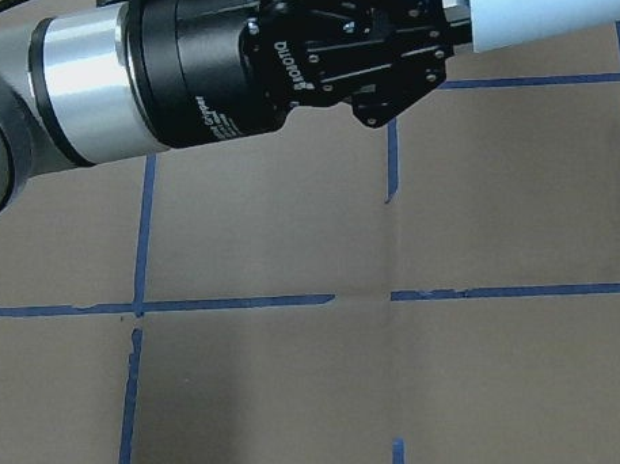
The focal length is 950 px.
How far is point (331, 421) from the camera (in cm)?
83.6
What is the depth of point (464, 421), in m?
0.83
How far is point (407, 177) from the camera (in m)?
0.94
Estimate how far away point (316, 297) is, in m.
0.89
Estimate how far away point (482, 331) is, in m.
0.86
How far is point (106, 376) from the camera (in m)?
0.87
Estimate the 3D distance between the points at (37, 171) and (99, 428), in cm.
41.2
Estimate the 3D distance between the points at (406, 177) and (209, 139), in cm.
48.3
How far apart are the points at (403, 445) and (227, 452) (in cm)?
15.5
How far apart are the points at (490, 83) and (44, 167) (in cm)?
60.0
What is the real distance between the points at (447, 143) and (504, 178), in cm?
6.8
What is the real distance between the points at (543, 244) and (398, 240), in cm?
13.8
